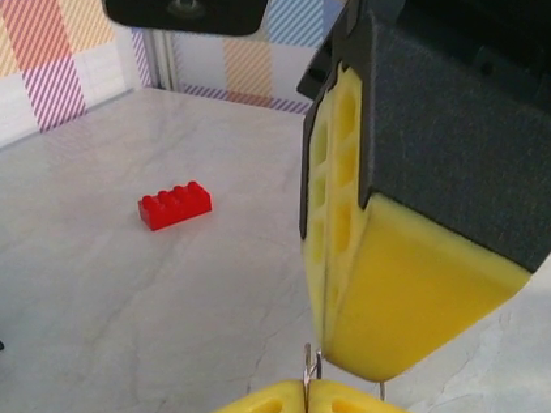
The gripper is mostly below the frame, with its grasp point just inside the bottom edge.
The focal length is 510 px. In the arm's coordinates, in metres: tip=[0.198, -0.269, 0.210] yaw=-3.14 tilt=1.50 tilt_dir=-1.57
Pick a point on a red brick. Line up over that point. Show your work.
Red brick: pixel (174, 205)
Spot straight below the gripper: below the image
Error right in the image ≈ -0.125 m
Error up in the image ≈ 0.370 m
Image right, in the arm's axes = (cos(yaw), sin(yaw)) = (cos(-3.14), sin(-3.14)) = (-1.000, -0.002)
Image up, in the arm's axes = (-sin(yaw), cos(yaw)) = (0.002, -1.000)
Move = error right × image right + error up × image up = -0.125 × (-1.000, -0.002) + 0.370 × (0.002, -1.000) = (0.126, -0.370) m
New position = tip + move = (0.198, -0.269) + (0.126, -0.370) = (0.324, -0.639) m
Length of the move = √(0.126² + (-0.370)²) = 0.391 m
Lined up before the move (within 0.02 m)? 0.391 ≥ 0.02, so no
